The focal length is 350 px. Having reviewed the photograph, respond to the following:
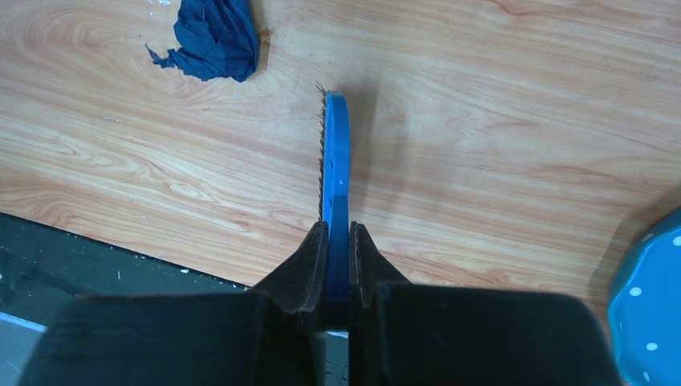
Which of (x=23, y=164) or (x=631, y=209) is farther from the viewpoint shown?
(x=23, y=164)

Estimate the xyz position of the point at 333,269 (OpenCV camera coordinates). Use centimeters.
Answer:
(-0.1, 2.4, 10.4)

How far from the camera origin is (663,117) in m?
0.209

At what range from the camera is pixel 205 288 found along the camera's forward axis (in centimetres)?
31.1

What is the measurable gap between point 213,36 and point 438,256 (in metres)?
0.222

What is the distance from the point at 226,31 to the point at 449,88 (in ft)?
0.491

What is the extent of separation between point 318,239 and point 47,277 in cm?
36.0

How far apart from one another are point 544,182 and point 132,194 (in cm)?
32.4

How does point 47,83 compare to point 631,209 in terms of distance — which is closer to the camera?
point 631,209

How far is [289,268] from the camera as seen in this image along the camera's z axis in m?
0.095

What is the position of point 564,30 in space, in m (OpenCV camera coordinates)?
(0.137, -0.096, 0.204)

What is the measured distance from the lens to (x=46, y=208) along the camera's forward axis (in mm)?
316

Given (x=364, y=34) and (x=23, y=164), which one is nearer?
(x=364, y=34)

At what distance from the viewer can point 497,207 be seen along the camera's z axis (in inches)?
9.61

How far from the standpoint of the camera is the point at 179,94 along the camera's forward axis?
25.9 centimetres

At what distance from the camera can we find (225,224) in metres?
0.288

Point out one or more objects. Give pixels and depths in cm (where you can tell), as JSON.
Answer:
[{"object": "blue hand brush", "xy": [336, 162]}, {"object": "dark blue scrap", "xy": [213, 36], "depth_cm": 22.0}]

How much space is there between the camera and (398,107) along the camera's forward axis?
0.770ft
